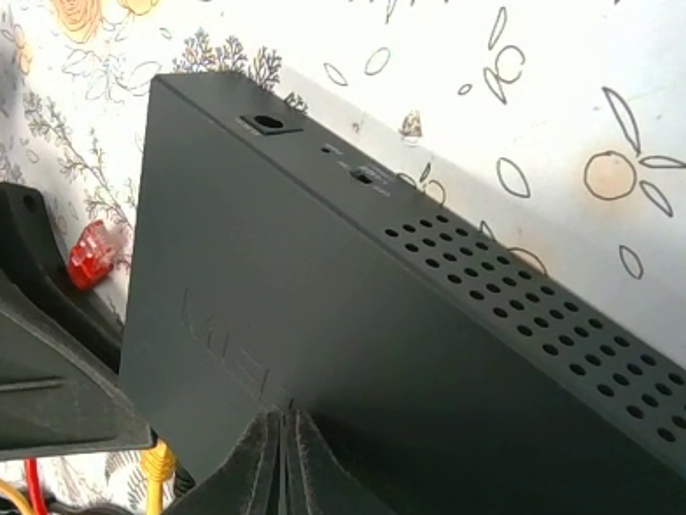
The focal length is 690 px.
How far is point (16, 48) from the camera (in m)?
0.263
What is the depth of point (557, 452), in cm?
10.4
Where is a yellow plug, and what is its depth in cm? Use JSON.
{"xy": [158, 466], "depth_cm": 24.5}
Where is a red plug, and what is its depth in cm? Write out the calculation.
Location: (97, 251)
Edge pixels: (75, 284), (107, 233)
Size in the image = √((107 - 75)² + (284 - 233)²) = 60 px
Real size ≈ 2.3 cm
Distance from the camera = focal length · real size / size in the image = 690 · 2.3 / 60 = 26.4 cm
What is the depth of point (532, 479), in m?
0.109
